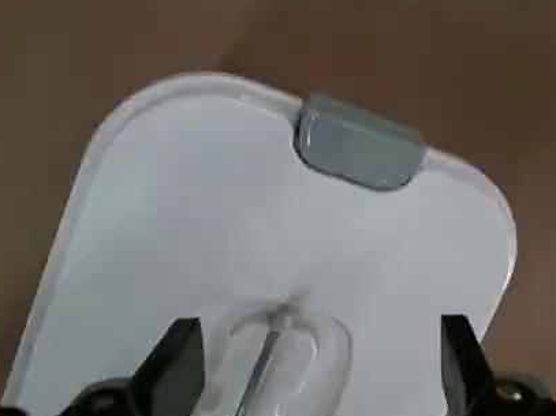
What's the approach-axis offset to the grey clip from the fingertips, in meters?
0.109 metres

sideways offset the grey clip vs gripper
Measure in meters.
0.011 metres to the right

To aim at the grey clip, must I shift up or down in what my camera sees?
up

